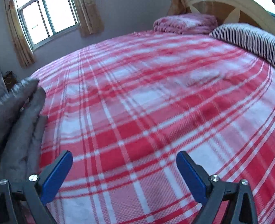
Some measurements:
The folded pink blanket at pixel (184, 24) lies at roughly 76.5 cm from the camera.
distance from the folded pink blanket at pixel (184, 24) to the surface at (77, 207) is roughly 114.3 cm
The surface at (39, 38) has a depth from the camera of 141.4 cm.
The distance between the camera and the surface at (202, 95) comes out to 22.8 cm.
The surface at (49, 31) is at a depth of 142.5 cm.
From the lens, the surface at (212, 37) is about 68.2 cm away.
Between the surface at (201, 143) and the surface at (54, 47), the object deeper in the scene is the surface at (54, 47).
